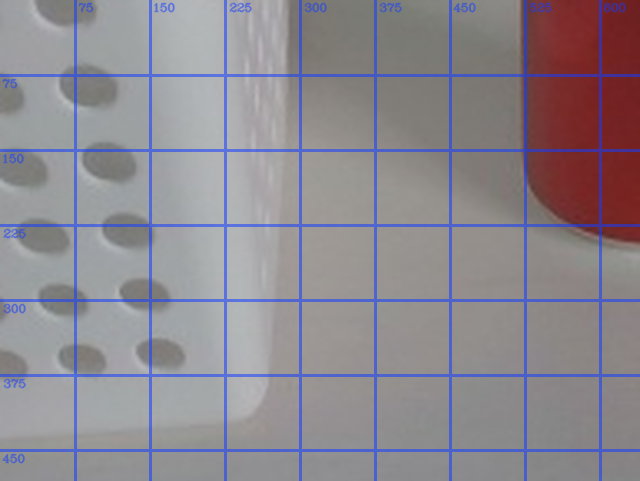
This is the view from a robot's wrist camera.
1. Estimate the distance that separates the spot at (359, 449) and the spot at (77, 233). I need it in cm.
7.4
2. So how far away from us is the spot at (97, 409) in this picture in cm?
29.3
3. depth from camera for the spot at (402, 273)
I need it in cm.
33.4
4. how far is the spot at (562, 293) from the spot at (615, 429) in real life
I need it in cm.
4.1
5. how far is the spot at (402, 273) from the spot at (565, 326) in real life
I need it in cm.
4.0
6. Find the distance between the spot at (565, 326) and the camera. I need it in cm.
31.4
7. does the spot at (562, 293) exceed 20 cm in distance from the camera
yes
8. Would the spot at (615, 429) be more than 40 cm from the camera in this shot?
no
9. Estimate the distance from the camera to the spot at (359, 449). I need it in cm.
29.4
